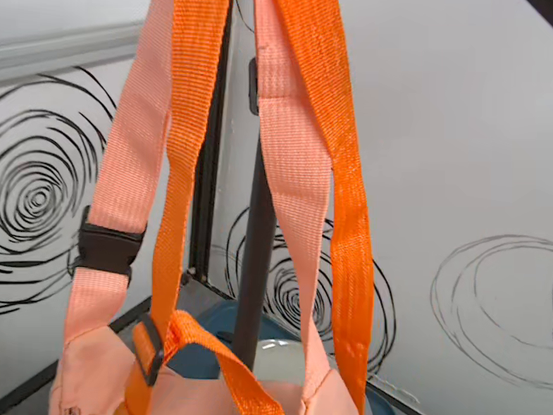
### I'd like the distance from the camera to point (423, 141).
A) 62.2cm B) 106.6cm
A)

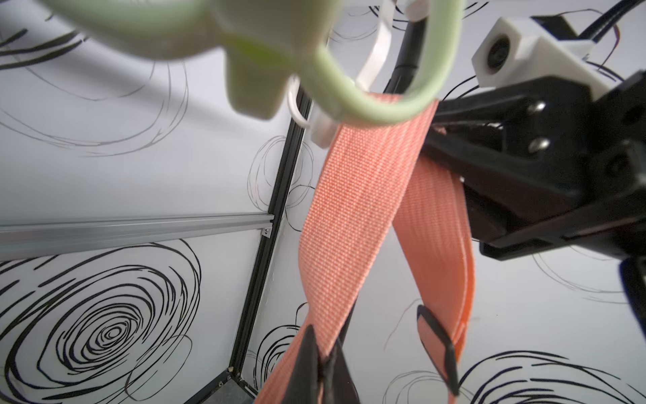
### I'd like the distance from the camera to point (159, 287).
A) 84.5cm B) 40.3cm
B)

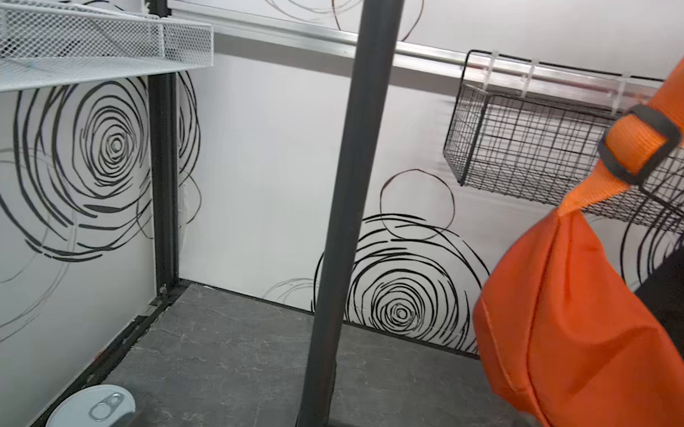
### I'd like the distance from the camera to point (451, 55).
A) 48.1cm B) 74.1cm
A)

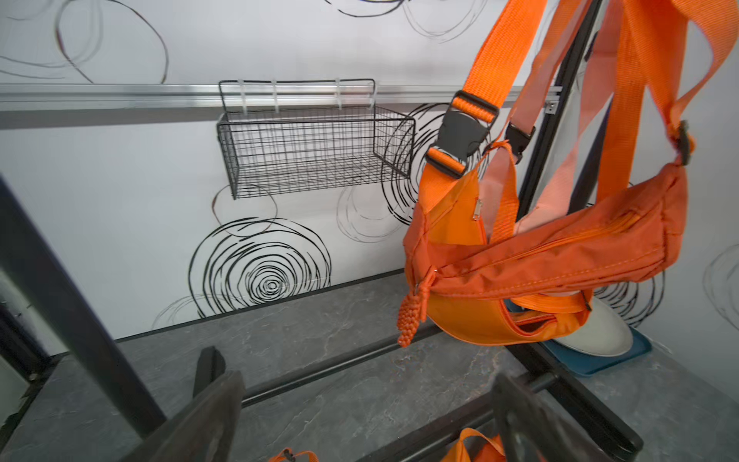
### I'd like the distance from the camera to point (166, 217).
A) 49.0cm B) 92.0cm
A)

